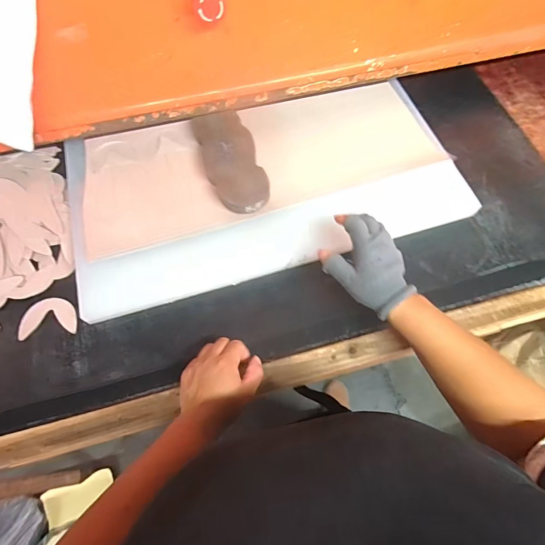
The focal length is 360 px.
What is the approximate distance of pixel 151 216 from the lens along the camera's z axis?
0.547 meters

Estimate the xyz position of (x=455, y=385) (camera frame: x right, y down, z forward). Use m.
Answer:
(0.188, 0.117, 0.368)

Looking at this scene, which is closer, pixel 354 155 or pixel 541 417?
pixel 541 417

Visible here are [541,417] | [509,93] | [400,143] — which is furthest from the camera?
[509,93]

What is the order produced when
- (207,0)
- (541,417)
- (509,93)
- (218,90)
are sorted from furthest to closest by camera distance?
(509,93) → (218,90) → (207,0) → (541,417)

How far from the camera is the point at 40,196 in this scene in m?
0.550

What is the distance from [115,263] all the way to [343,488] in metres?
0.421

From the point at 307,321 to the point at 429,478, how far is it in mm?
516

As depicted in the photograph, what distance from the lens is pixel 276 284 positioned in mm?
516

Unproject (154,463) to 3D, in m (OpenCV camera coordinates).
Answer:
(-0.120, 0.196, 0.366)

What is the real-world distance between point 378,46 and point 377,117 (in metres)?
0.107

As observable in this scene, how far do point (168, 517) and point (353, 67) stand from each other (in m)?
0.621

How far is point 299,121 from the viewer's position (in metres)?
0.634

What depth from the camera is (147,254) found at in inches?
20.86

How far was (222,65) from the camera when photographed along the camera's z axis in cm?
51.5

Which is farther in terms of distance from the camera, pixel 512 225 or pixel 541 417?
pixel 512 225

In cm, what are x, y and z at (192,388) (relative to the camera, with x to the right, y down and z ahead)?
(-9.1, 13.2, 40.7)

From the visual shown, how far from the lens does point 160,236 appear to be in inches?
21.31

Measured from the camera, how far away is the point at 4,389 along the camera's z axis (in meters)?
0.453

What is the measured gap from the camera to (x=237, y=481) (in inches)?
9.34

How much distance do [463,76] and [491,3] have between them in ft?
0.525

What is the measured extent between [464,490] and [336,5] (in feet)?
1.907

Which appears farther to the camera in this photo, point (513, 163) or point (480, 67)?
point (480, 67)
